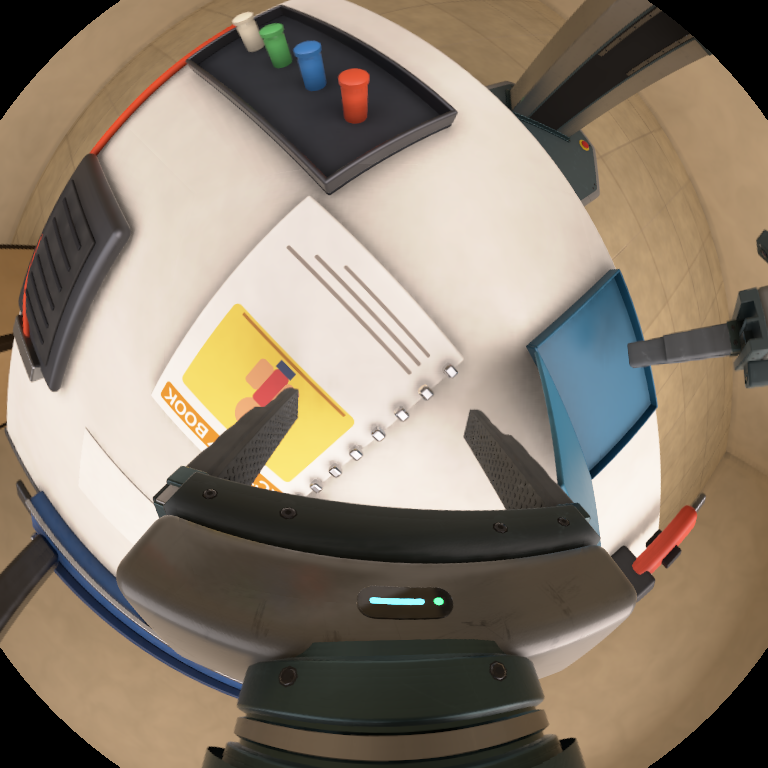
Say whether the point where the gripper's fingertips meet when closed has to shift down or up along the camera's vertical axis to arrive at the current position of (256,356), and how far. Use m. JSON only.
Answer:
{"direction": "up", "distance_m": 0.047}

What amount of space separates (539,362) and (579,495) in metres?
0.117

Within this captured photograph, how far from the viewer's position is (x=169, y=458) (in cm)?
26.7

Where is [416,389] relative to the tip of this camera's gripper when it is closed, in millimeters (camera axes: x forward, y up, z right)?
(37, 18, 29)

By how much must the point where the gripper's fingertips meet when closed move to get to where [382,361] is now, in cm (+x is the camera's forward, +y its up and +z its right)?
(2.8, 4.2, -0.1)

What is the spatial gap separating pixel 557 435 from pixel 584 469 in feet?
0.494

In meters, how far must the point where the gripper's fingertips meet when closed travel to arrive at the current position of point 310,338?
0.088

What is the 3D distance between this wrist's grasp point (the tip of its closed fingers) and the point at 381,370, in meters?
0.046

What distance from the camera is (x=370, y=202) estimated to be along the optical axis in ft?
0.700

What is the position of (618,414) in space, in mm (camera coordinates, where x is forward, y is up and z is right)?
(282, -41, 314)

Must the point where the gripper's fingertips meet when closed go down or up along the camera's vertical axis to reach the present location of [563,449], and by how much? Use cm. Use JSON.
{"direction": "down", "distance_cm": 1.9}

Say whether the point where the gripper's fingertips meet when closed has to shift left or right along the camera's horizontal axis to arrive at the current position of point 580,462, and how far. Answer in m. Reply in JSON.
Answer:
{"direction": "right", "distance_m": 0.190}

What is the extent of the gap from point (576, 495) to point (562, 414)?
90mm

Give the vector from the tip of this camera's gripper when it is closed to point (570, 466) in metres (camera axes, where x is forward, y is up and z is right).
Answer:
(-0.055, -0.032, 0.124)

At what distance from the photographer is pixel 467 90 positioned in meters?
0.176

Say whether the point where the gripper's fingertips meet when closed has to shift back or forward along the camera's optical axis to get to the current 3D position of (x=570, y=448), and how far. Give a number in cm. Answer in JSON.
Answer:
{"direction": "back", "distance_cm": 2.6}

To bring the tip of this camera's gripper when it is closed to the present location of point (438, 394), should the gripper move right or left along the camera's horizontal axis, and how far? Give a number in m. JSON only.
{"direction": "right", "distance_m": 0.052}

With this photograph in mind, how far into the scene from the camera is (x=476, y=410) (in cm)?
20.2

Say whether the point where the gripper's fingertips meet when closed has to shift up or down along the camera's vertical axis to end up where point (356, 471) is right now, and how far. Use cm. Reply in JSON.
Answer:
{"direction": "down", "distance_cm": 6.8}

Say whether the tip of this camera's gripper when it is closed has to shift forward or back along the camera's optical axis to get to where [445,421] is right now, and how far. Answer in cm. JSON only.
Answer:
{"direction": "forward", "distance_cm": 6.4}
